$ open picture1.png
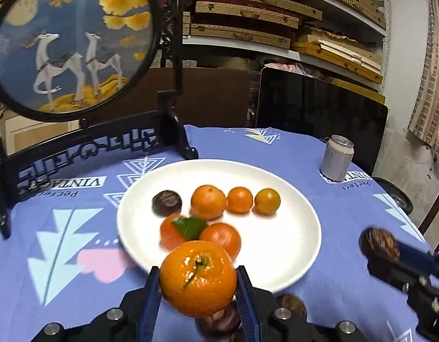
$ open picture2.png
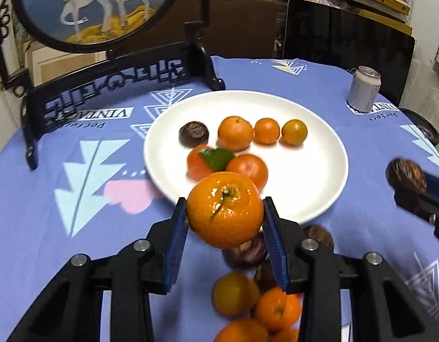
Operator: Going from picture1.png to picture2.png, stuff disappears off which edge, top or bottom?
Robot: top
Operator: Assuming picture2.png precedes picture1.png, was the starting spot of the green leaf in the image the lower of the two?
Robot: no
